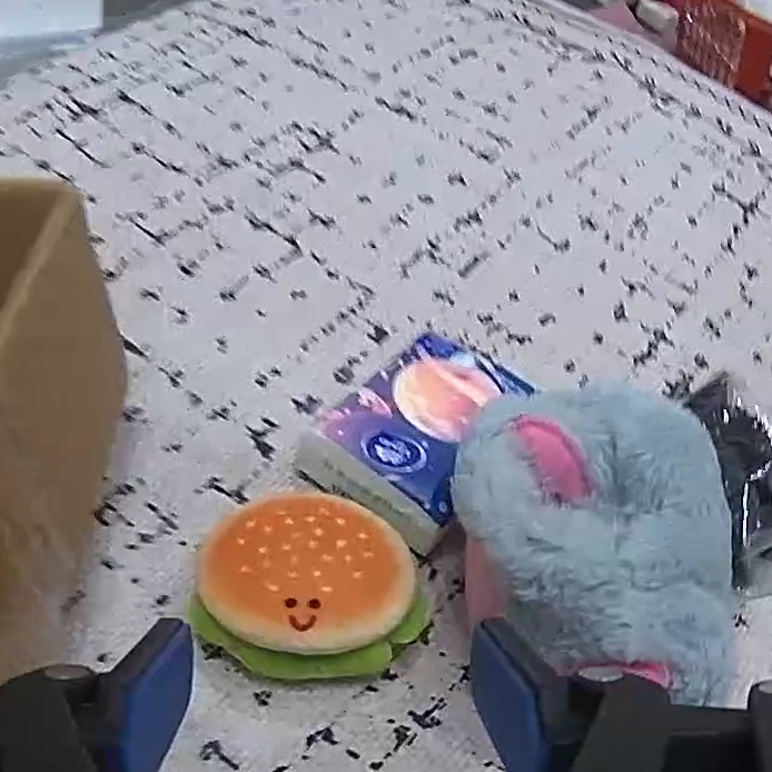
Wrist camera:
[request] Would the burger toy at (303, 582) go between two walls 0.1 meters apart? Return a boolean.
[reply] True
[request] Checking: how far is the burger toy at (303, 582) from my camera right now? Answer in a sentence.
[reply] The depth of the burger toy at (303, 582) is 208 millimeters.
